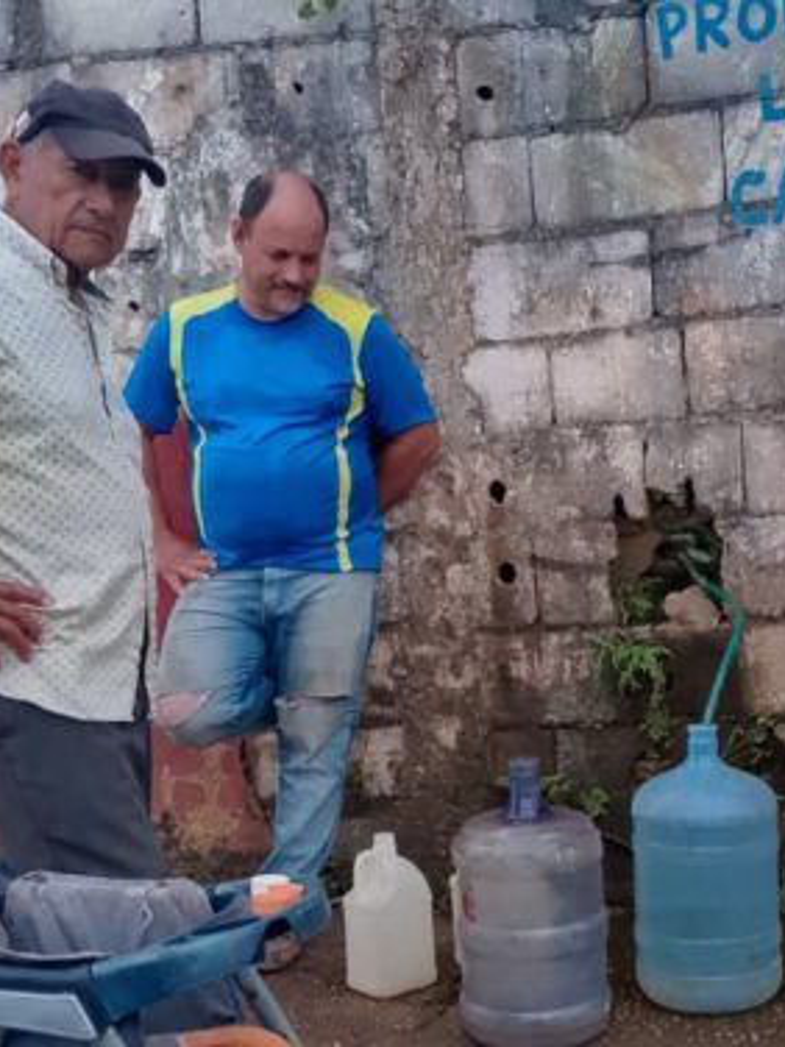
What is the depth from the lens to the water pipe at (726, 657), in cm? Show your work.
Edge pixels: (693, 562), (705, 726)
True size across the line of sight ≈ 38.5 cm
Size in the image = √((705 - 693)² + (726 - 562)²) = 164 px
Focal length ≈ 1580 px
Depth = focal length × true size / size in the image = 1580 × 38.5 / 164 = 370.9 cm
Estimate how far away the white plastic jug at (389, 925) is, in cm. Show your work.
Edge pixels: (382, 831), (391, 999)
True size across the line of sight ≈ 38.8 cm
Size in the image = √((391 - 382)² + (999 - 831)²) = 168 px
Depth = focal length × true size / size in the image = 1580 × 38.8 / 168 = 364.9 cm
